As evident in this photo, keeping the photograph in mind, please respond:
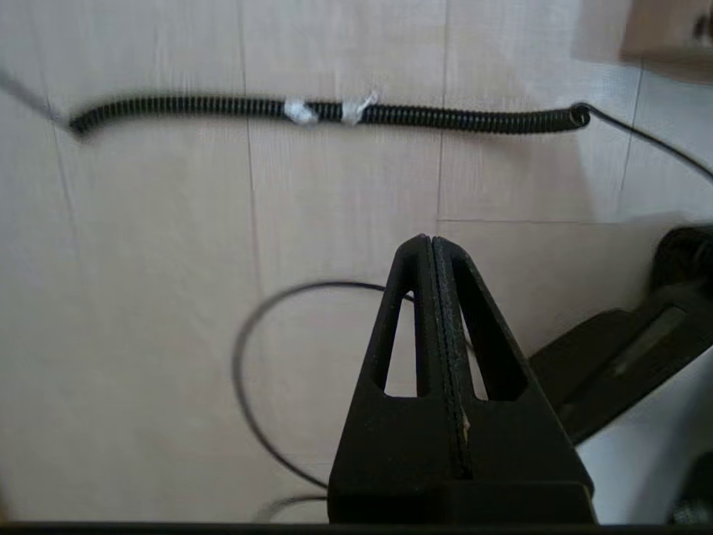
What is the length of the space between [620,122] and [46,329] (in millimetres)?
702

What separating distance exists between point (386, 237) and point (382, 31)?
0.697 feet

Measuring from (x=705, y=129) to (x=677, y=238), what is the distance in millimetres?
120

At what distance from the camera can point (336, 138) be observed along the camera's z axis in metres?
0.520

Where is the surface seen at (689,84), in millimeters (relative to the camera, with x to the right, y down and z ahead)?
(349, -192, 482)

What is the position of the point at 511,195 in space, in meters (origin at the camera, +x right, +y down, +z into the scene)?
(0.172, -0.080, 0.526)

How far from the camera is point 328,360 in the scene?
595 mm

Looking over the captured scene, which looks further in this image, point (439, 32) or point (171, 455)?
point (171, 455)

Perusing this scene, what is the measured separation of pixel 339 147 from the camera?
0.522 m

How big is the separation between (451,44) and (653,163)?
0.256m

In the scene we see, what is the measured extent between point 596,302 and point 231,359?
445 mm

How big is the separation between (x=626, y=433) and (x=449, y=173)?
30.8cm

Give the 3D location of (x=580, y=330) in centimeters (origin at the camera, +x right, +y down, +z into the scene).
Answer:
(26.3, 7.4, 54.8)

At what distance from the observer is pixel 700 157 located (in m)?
0.502

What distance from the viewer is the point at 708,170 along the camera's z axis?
1.659 feet

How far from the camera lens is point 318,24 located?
1.603 feet

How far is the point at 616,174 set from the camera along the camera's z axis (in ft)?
1.685

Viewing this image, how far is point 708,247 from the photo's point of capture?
45.7 centimetres

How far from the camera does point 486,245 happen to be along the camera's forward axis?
54.4 cm
